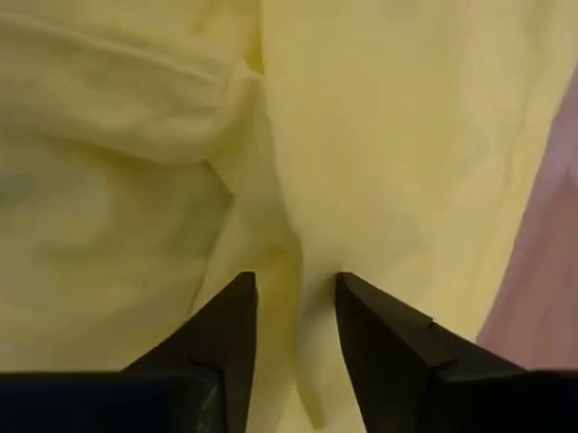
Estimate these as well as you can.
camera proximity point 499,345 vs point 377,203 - Point 377,203
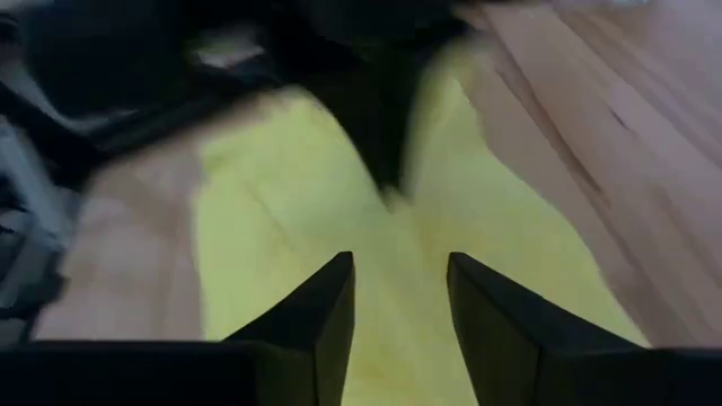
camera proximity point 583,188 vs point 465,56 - Point 583,188
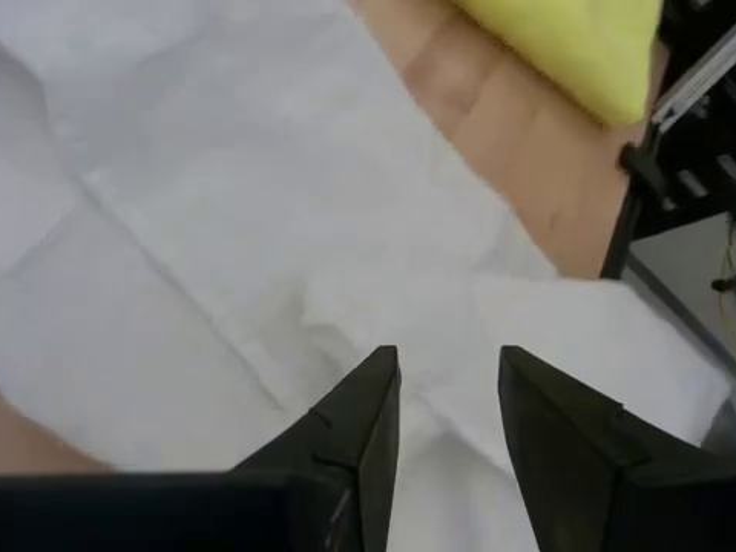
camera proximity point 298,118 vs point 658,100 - Point 298,118
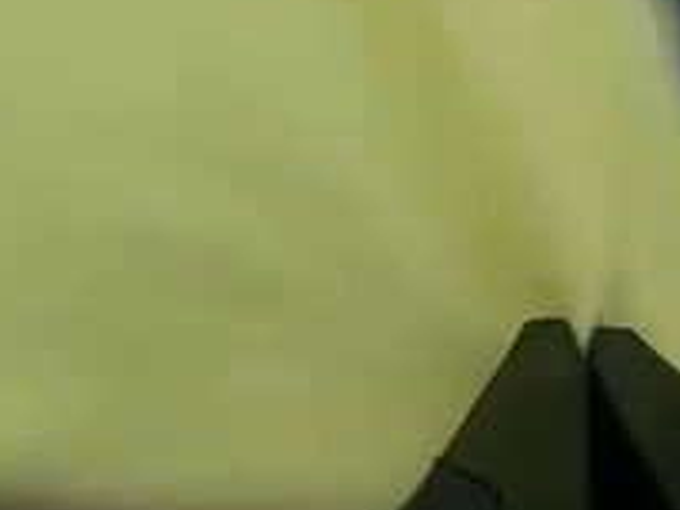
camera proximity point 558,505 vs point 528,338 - Point 558,505
